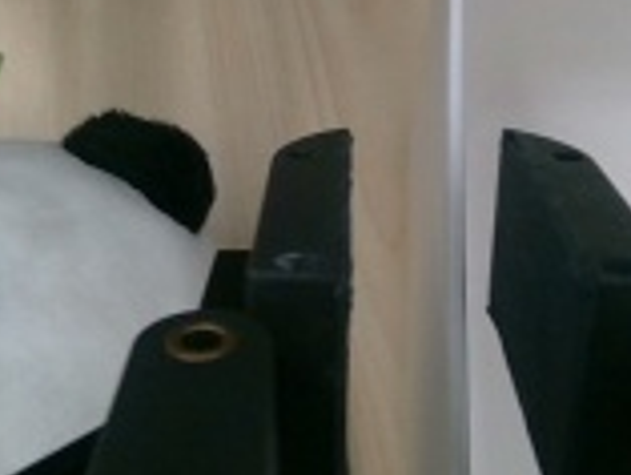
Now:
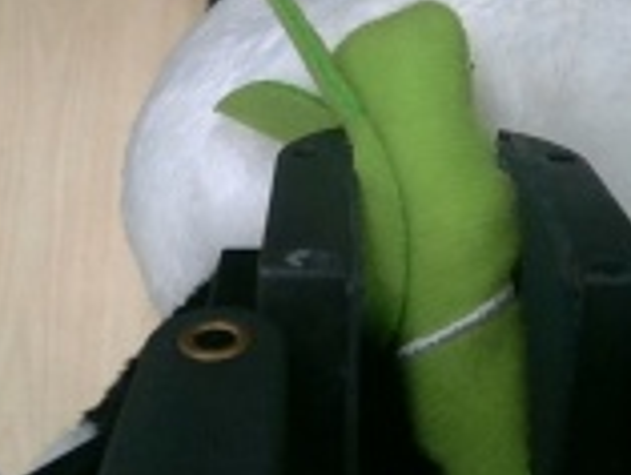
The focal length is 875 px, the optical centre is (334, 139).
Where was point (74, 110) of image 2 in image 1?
out of view
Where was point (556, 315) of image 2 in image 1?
on the gripper
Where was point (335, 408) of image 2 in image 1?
on the gripper
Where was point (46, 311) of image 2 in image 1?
out of view
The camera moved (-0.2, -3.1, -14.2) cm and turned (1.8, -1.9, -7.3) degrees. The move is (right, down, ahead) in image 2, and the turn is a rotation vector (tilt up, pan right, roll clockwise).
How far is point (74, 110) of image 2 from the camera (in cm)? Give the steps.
Same point in image 1: out of view, so can't triangulate
Depth ≈ 43.4 cm
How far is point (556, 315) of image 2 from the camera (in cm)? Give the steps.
Same point in image 1: it moves with the camera, so can't triangulate
Depth ≈ 8.0 cm
